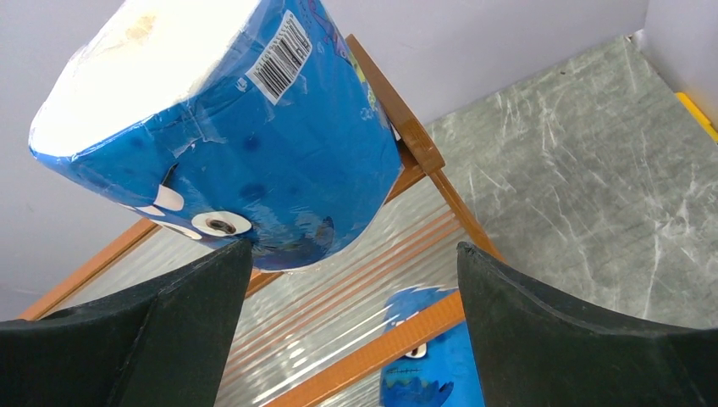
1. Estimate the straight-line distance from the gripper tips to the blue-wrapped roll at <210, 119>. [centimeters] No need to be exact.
roughly 7 centimeters
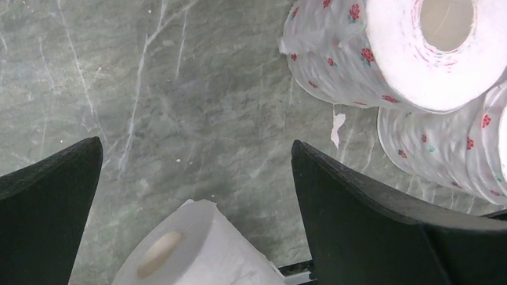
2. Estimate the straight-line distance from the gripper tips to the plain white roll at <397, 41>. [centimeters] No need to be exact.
roughly 14 centimeters
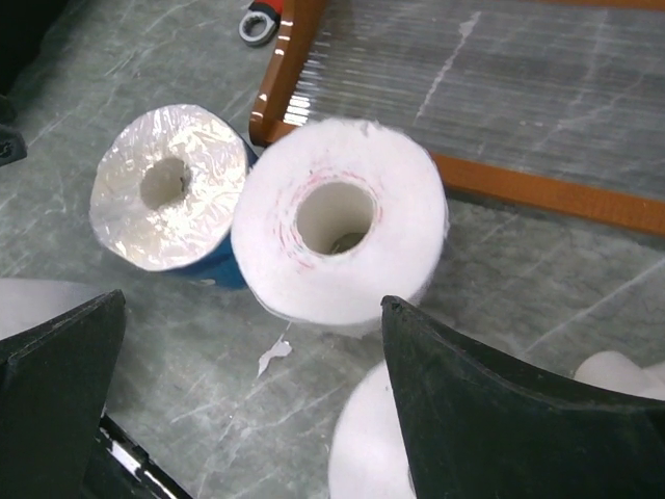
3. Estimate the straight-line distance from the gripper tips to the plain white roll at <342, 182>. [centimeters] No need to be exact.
roughly 11 centimeters
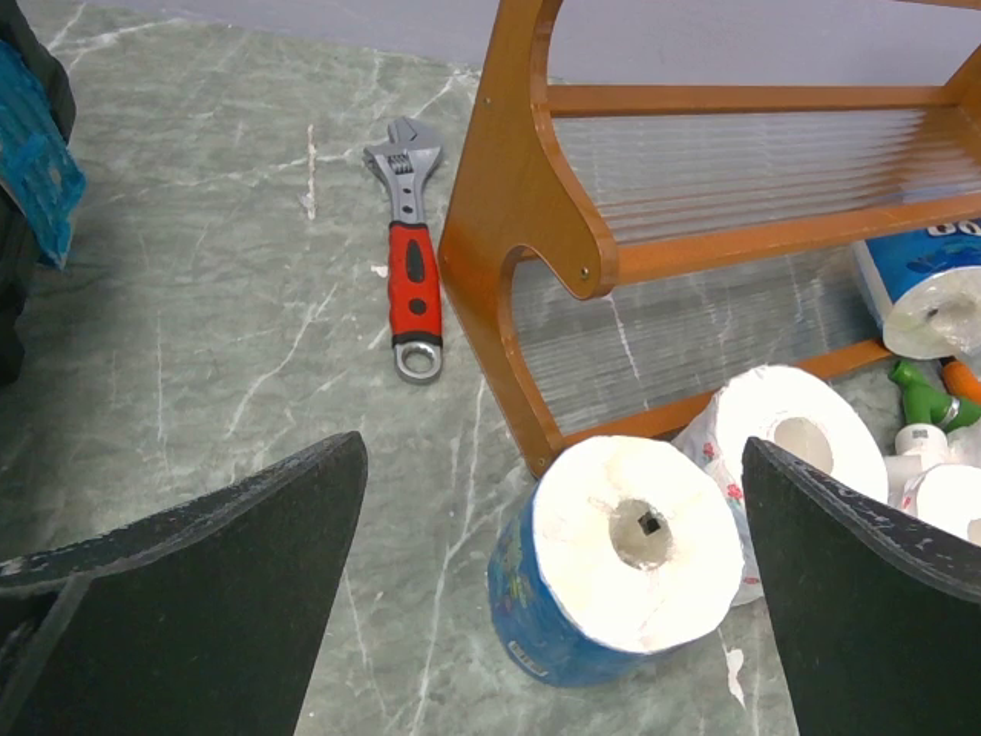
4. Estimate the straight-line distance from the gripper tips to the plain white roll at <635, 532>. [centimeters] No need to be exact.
roughly 19 centimeters
